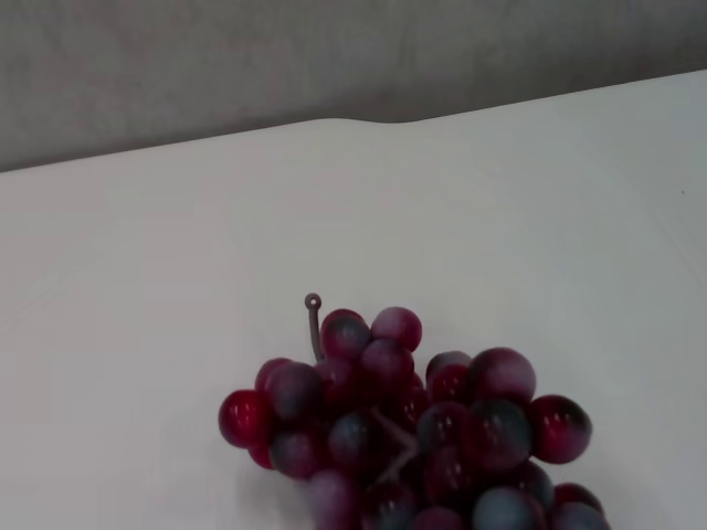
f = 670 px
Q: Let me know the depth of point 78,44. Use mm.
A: Around 393 millimeters.
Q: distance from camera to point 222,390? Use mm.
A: Somewhere near 321 millimeters.
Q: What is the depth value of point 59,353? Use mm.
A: 343 millimeters.
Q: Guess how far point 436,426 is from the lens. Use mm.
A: It's 216 millimeters away.
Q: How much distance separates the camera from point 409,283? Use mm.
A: Point 409,283 sits about 358 millimeters away.
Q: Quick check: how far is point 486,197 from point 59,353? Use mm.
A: It's about 250 millimeters.
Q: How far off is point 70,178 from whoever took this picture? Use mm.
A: Somewhere near 438 millimeters.
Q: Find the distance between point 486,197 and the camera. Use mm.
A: Close to 400 millimeters.
